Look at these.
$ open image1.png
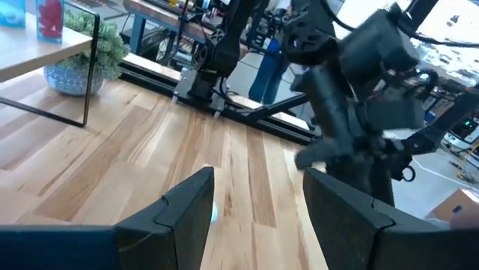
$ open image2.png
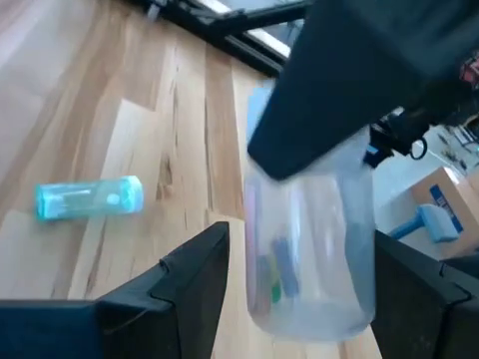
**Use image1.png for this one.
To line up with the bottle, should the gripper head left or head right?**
left

